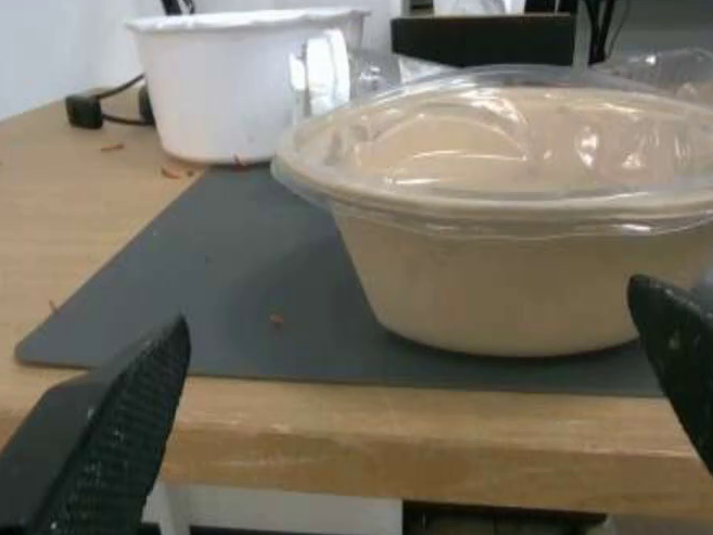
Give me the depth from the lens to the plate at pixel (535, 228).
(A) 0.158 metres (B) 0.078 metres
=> (A) 0.158 metres
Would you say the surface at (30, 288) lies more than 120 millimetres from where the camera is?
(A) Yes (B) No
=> (A) Yes
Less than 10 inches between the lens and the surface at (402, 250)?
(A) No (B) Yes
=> (B) Yes
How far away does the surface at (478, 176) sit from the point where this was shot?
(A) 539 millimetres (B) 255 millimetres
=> (B) 255 millimetres
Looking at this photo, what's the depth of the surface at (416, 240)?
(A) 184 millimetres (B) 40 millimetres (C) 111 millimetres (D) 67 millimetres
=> (A) 184 millimetres
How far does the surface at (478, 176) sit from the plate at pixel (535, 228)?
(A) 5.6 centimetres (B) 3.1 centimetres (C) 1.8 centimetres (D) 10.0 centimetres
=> (D) 10.0 centimetres
